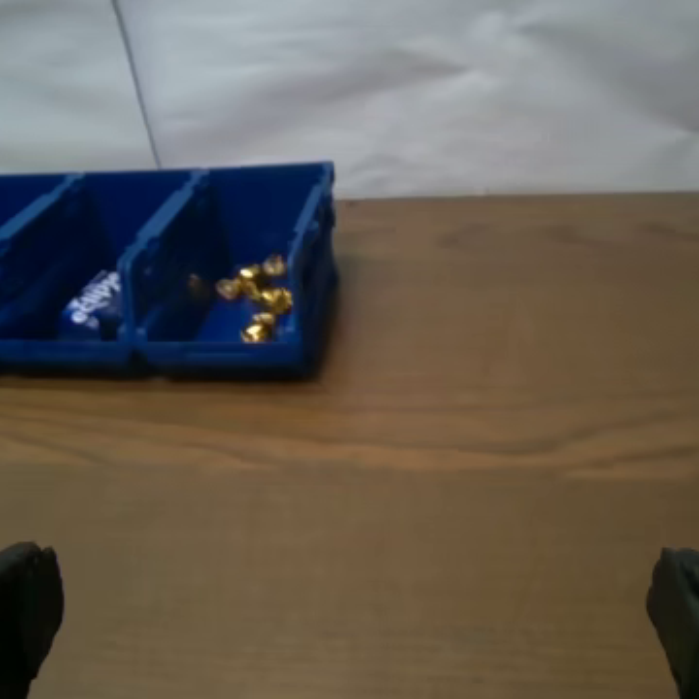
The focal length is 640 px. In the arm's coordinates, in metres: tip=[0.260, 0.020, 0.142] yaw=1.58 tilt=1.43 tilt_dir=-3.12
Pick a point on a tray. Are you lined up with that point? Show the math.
Tray: at (253, 191)
Going straight down, the gripper lands: below the image
Gap right in the image: about -0.096 m
Gap up in the image: about 0.379 m
Image right, in the arm's axes = (cos(yaw), sin(yaw)) = (cos(1.58), sin(1.58)) = (-0.009, 1.000)
Image up, in the arm's axes = (-sin(yaw), cos(yaw)) = (-1.000, -0.009)
Move = gap right * image right + gap up * image up = -0.096 * (-0.009, 1.000) + 0.379 * (-1.000, -0.009) = (-0.378, -0.099) m
Target = tip + move = (0.260, 0.020) + (-0.378, -0.099) = (-0.118, -0.079) m
Distance to move = sqrt((-0.378)^2 + (-0.099)^2) = 0.391 m
Lined up (within 0.02 m)? 0.391 >= 0.02, so no
